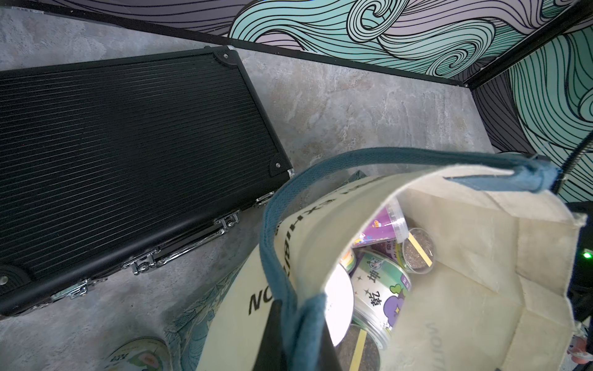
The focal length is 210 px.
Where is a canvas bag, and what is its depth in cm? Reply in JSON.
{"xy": [486, 316], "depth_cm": 24.3}
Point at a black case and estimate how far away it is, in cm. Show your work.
Location: (140, 147)
Endpoints: (124, 58), (149, 268)
Span in the image = √((149 − 124)² + (268 − 58)²) = 211 px
Physical span ≈ 22.3 cm
Depth = focal length × physical span ÷ span in the image = 210 × 22.3 ÷ 211 = 22.2 cm
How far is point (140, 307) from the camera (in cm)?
23.3
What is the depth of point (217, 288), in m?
0.26
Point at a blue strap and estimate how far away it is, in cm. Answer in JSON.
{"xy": [534, 175], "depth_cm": 9.6}
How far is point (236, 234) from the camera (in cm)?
29.0
